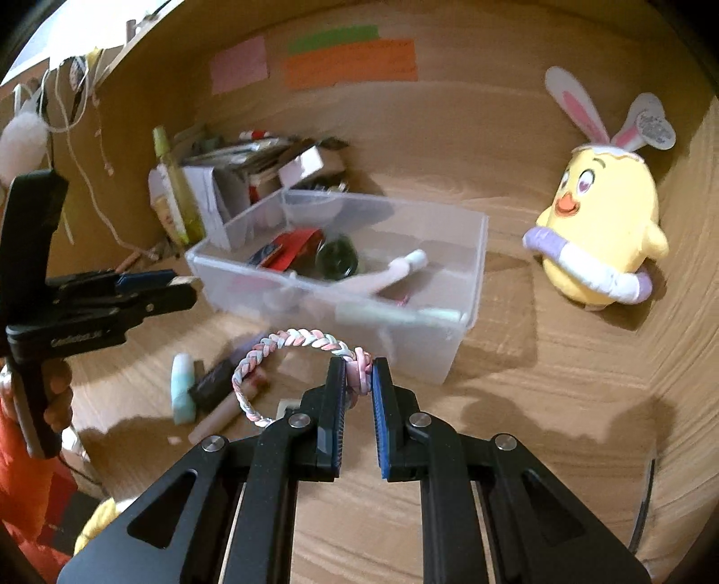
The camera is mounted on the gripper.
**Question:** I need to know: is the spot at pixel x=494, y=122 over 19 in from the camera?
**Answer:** no

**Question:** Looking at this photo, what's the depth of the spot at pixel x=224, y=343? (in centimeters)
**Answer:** about 25.0 cm

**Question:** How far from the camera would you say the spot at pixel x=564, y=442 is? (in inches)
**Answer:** about 5.5 in

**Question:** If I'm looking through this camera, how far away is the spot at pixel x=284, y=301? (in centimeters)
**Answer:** about 21.3 cm

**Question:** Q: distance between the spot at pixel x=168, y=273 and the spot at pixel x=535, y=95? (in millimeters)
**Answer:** about 444 mm

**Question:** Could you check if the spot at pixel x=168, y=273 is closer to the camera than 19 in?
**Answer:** yes

